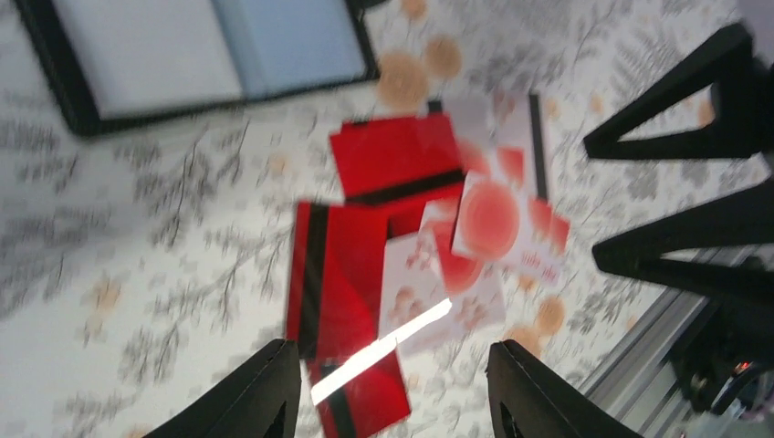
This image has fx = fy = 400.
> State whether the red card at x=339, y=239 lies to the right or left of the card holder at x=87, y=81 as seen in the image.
Right.
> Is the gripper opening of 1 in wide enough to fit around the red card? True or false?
False.
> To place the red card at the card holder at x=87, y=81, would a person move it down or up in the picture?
Up.
